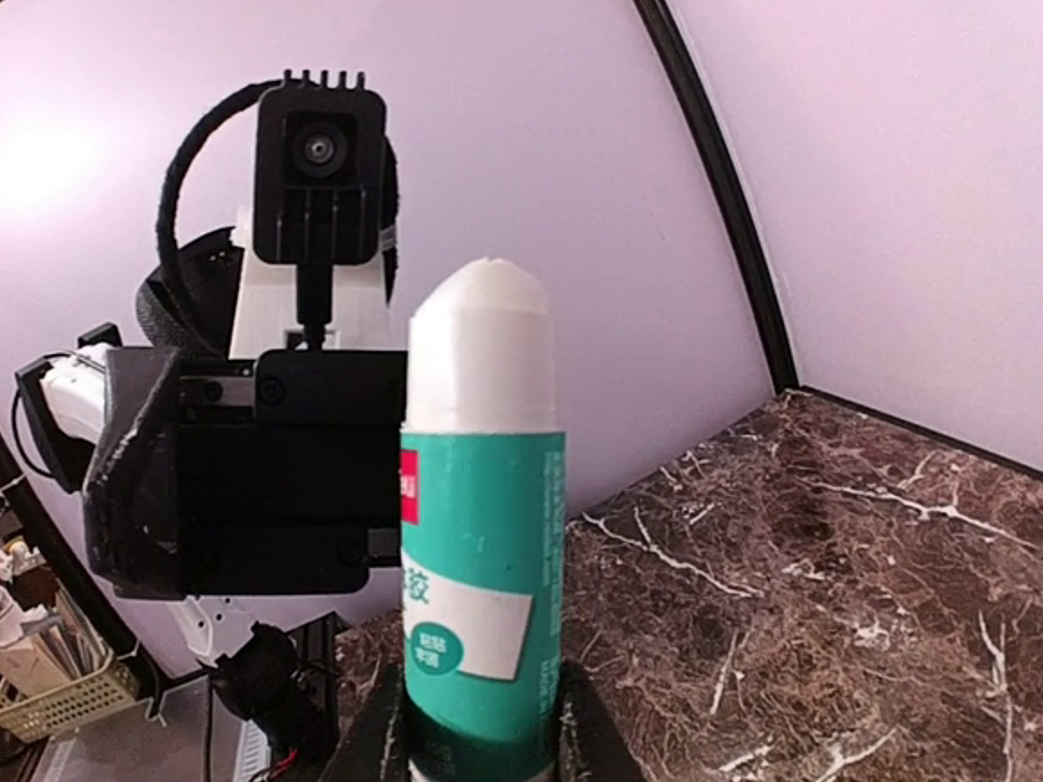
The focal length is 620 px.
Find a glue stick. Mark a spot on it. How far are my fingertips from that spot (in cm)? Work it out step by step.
Where the fingertips would meet: pixel (481, 687), depth ≈ 9.4 cm
Glue stick: pixel (481, 538), depth ≈ 8.0 cm
Ahead = object depth - fingertip depth = 8.0 - 9.4 = -1.4 cm
Right of the fingertips ≈ 0.0 cm
Down from the fingertips ≈ -3.0 cm
Distance = √(ahead² + right² + down²) = √((-1.4)² + 0.0² + (-3.0)²) = 3.3 cm
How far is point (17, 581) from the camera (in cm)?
102.5
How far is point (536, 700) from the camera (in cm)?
7.9
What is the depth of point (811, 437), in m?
0.669
